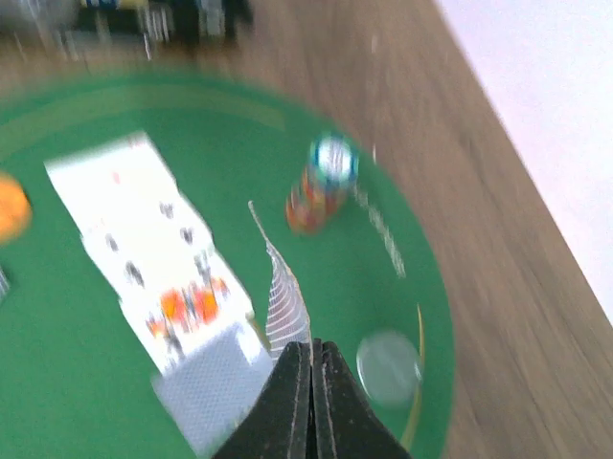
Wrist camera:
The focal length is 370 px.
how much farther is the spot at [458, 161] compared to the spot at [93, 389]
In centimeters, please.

by 21.3 cm

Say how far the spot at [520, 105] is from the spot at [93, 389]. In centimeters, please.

~58.4 cm

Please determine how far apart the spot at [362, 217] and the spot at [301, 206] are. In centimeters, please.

Estimated: 8.6 cm.

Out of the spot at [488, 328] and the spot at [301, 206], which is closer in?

The nearer one is the spot at [301, 206].

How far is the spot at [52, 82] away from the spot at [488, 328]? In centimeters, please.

It's about 48.4 cm.

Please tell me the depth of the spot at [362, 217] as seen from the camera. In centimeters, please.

Somewhere near 38.6 cm.

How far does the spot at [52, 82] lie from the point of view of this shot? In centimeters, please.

The camera is 32.8 cm from the spot at [52, 82].

